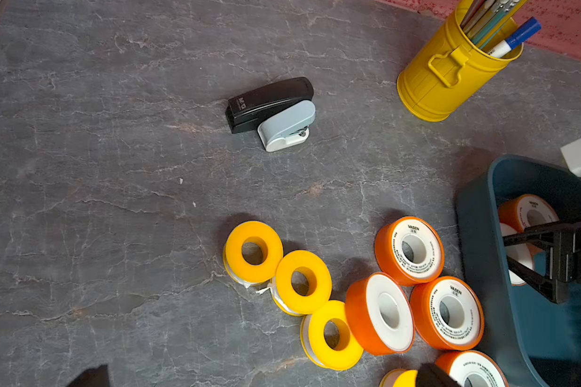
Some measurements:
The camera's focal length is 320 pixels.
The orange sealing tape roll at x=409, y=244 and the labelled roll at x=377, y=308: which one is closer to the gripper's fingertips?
The labelled roll.
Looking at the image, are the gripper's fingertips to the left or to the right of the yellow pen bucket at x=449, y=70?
Left.
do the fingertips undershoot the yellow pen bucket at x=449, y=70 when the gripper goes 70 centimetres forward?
Nope.
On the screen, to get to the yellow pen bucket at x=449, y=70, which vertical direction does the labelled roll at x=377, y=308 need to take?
Up.
